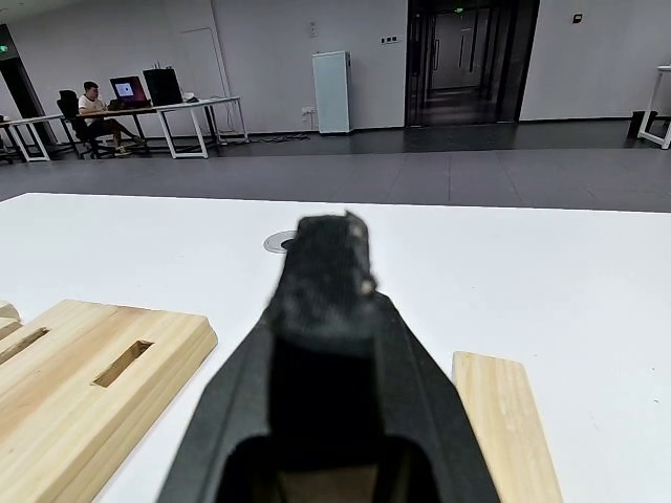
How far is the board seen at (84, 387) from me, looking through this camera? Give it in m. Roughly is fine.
approximately 0.16 m
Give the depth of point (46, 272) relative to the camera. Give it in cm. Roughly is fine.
approximately 32 cm
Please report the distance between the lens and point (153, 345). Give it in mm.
approximately 183 mm
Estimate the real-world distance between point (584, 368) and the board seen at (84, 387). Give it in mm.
approximately 259 mm
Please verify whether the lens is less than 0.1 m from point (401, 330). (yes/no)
yes
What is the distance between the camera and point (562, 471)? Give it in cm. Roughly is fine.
approximately 13 cm
